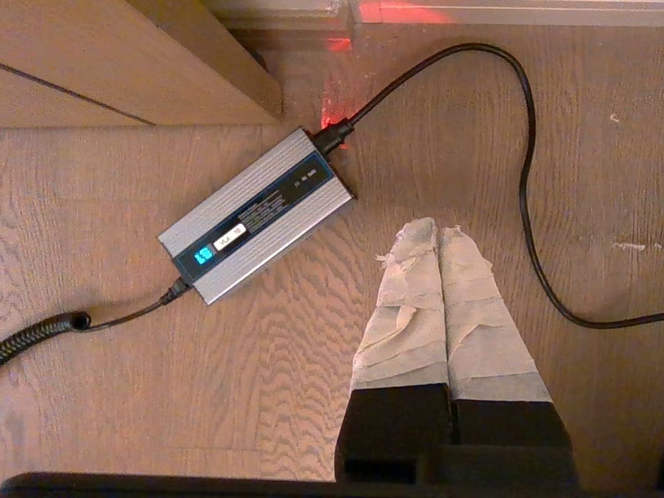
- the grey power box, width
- around 0.101 m
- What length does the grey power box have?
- around 0.211 m
